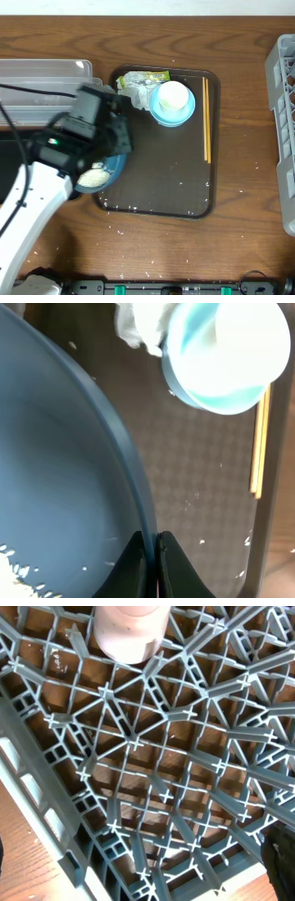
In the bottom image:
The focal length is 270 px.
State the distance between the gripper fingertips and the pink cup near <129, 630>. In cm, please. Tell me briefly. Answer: About 17.3cm from the pink cup near <129, 630>.
